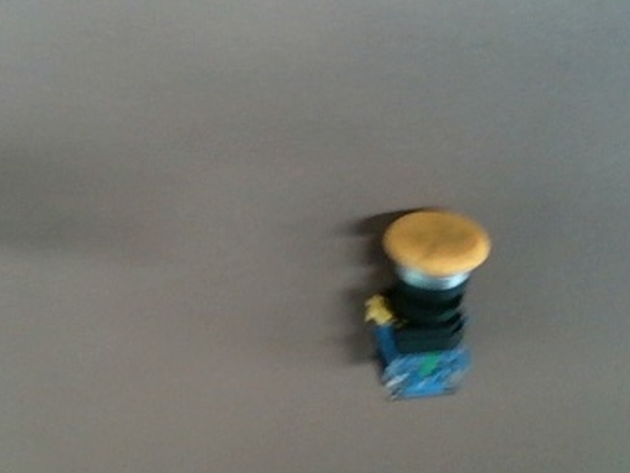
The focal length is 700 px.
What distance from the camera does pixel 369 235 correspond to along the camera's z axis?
289mm

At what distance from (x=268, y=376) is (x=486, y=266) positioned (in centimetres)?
10.9

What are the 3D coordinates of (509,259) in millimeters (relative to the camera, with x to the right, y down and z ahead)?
(84, 10, 310)

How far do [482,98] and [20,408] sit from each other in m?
0.234

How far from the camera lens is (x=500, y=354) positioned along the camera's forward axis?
33.8 centimetres

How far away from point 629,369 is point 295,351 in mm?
173

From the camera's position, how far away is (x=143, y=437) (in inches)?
12.68

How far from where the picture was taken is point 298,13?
0.780 ft

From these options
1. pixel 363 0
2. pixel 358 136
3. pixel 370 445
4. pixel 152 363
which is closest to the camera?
pixel 363 0

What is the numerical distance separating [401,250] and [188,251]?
83mm

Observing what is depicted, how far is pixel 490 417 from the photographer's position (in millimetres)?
359

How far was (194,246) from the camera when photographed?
0.276 meters

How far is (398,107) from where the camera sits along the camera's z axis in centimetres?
26.3

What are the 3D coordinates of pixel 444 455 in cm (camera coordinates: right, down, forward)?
(6.8, 11.5, 36.8)

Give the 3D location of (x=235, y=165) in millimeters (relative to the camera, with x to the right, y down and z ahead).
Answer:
(-30, -26, 261)

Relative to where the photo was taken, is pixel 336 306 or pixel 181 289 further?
pixel 336 306

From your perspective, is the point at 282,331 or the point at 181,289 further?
the point at 282,331

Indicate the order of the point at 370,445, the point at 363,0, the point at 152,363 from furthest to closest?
the point at 370,445, the point at 152,363, the point at 363,0

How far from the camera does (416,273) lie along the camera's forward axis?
0.267 m

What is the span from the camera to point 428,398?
344 millimetres

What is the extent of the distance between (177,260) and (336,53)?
0.332 feet

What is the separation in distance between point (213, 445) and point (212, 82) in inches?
7.04
